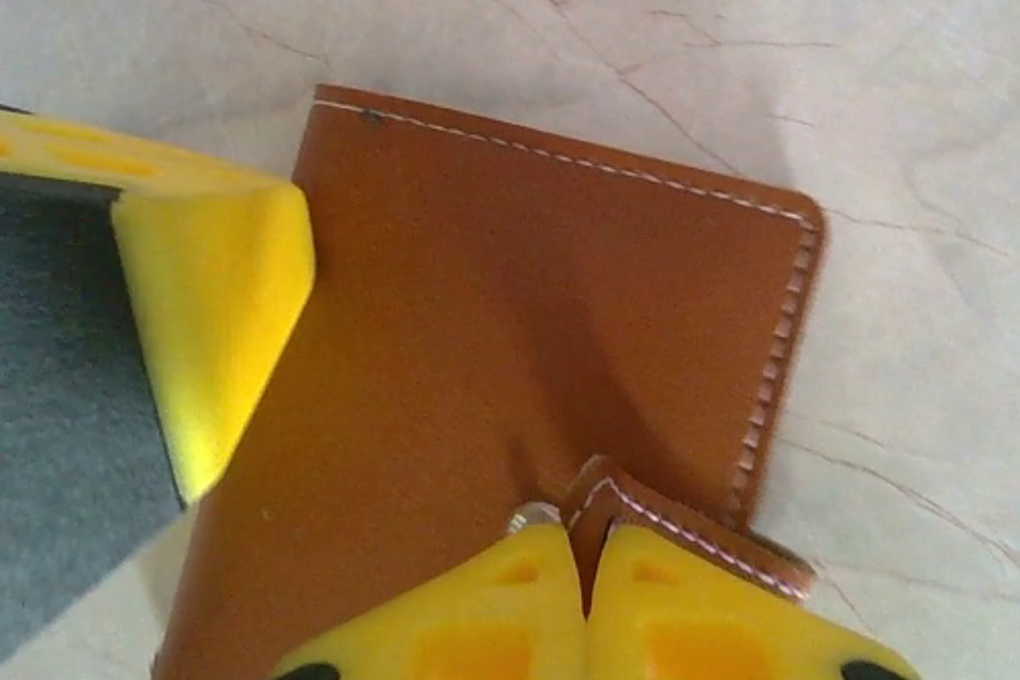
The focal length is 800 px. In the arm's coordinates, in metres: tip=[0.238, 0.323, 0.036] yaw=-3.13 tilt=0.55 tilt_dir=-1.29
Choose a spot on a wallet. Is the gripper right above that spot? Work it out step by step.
Wallet: at (535, 303)
Going straight down, the gripper lands at: (614, 525)
Gap right in the picture ≈ -0.009 m
Gap up in the picture ≈ 0.032 m
Picture right, in the arm's axes = (cos(yaw), sin(yaw)) = (cos(-3.13), sin(-3.13)) = (-1.000, -0.012)
Picture up, in the arm's axes = (-sin(yaw), cos(yaw)) = (0.012, -1.000)
Move = gap right × picture right + gap up × picture up = -0.009 × (-1.000, -0.012) + 0.032 × (0.012, -1.000) = (0.009, -0.032) m
New position = tip + move = (0.238, 0.323) + (0.009, -0.032) = (0.247, 0.291) m
Distance to move = √(0.009² + (-0.032)²) = 0.033 m
Lined up (within 0.02 m)? 0.033 ≥ 0.02, so no
